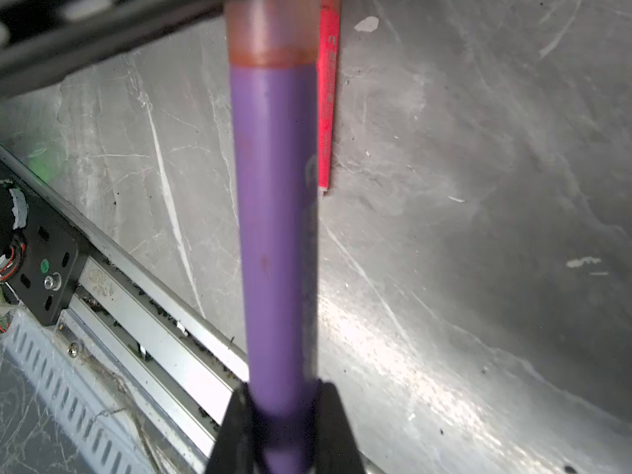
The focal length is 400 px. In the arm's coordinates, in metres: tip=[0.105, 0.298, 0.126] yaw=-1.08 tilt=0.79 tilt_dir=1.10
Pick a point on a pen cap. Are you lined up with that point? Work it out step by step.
Pen cap: at (269, 28)
Where the gripper would land if lowered vertically: (394, 322)
Offset right in the image ≈ 0.021 m, ignoring height (the point only appears left of the landing spot because of the viewpoint)
Offset up in the image ≈ 0.066 m
Image right, in the arm's axes = (cos(yaw), sin(yaw)) = (cos(-1.08), sin(-1.08)) = (0.471, -0.882)
Image up, in the arm's axes = (-sin(yaw), cos(yaw)) = (0.882, 0.471)
Move = offset right · image right + offset up · image up = 0.021 · (0.471, -0.882) + 0.066 · (0.882, 0.471) = (0.068, 0.013) m
New position = tip + move = (0.105, 0.298) + (0.068, 0.013) = (0.173, 0.311) m
Length of the move = √(0.068² + 0.013²) = 0.069 m
Lined up (within 0.02 m)? 0.069 ≥ 0.02, so no
